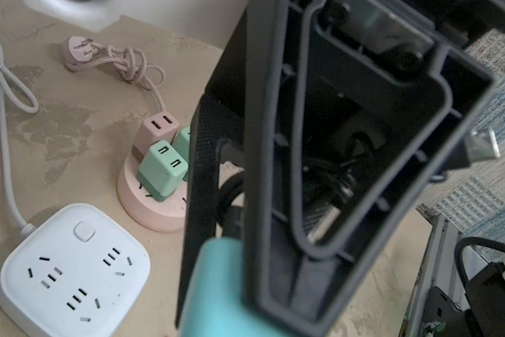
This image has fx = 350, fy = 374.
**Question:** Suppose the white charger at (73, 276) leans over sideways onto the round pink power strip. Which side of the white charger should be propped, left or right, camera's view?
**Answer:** right

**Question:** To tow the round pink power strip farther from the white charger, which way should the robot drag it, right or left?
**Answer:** right

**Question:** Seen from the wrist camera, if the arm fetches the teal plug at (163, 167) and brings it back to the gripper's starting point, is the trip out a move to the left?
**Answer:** yes

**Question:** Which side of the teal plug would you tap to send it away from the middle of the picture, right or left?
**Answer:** right

